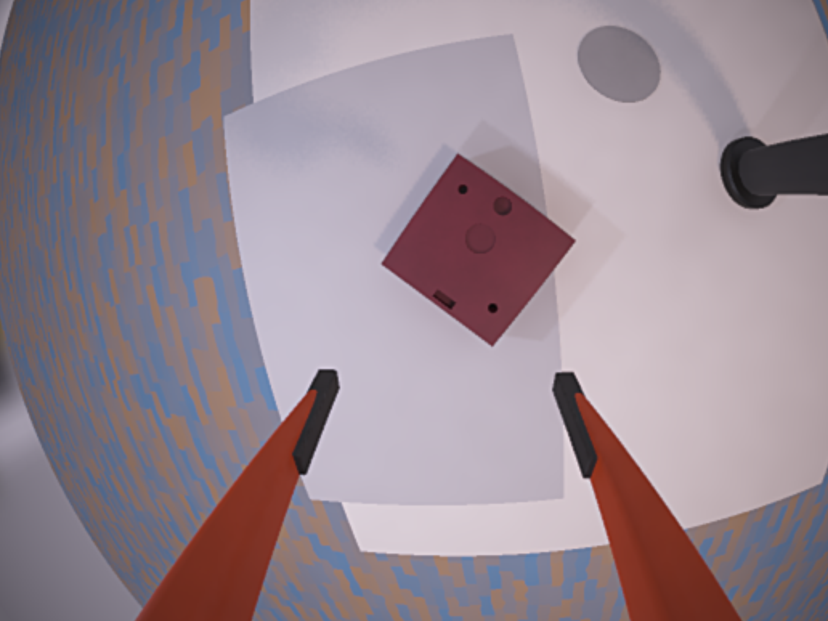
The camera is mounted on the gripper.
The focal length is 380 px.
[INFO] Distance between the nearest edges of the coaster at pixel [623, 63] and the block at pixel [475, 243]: 6 in
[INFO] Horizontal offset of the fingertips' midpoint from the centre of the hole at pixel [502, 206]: 3 in
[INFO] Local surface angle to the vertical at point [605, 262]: 90°
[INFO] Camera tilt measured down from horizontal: 72°
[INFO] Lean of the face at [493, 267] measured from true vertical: 90°
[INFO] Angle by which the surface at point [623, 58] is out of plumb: 90°
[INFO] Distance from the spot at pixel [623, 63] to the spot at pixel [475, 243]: 11 in
